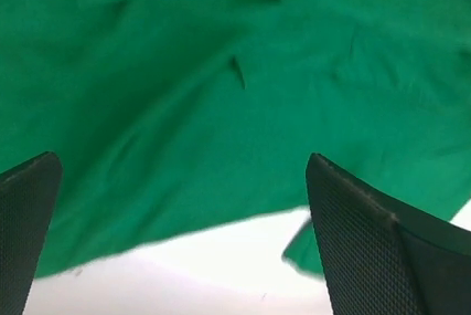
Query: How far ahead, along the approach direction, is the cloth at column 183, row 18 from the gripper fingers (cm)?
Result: about 9.2 centimetres
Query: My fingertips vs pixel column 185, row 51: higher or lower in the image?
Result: lower
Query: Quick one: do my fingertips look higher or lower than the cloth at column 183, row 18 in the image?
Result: lower
